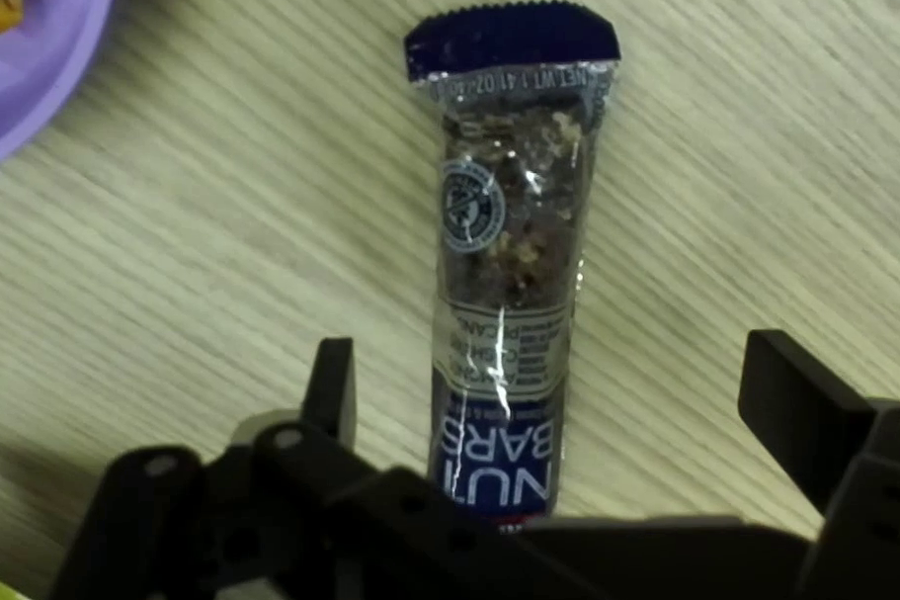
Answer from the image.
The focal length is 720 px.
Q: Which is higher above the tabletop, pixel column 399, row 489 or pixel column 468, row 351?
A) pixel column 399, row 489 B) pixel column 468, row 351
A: A
